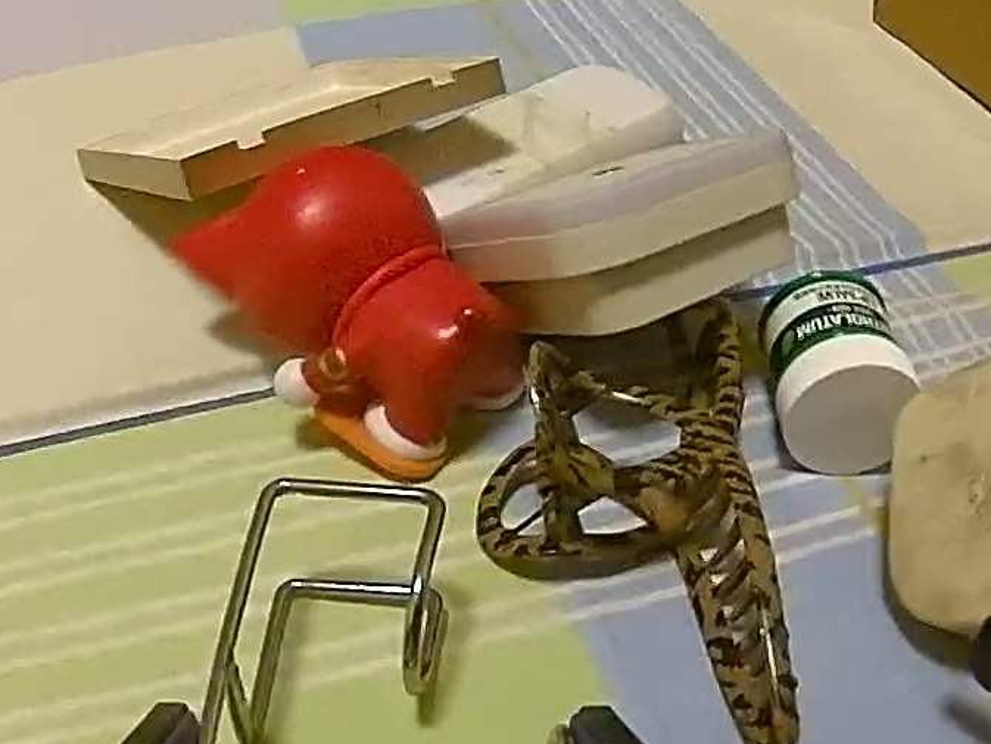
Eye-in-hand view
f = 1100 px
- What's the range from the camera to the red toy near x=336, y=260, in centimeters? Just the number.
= 21.4
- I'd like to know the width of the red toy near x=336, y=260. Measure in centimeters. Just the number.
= 4.2
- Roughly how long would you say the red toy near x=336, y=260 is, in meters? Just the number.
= 0.064
